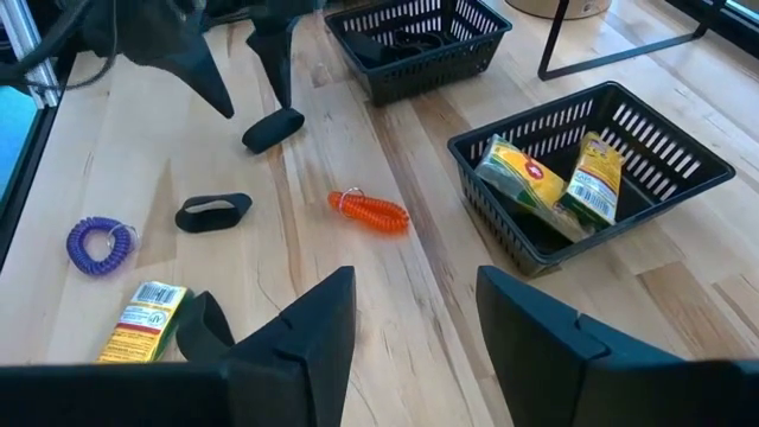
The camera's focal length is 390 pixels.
I want to know the distance between the gripper fingertips and the orange coil @ (x=381, y=214). Report lengths in metres. Answer in JSON.
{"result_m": 0.192}
Which of the purple coil @ (x=101, y=224) and the black basket @ (x=673, y=170) is closer to the fingertips? Answer in JSON.
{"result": "black basket"}
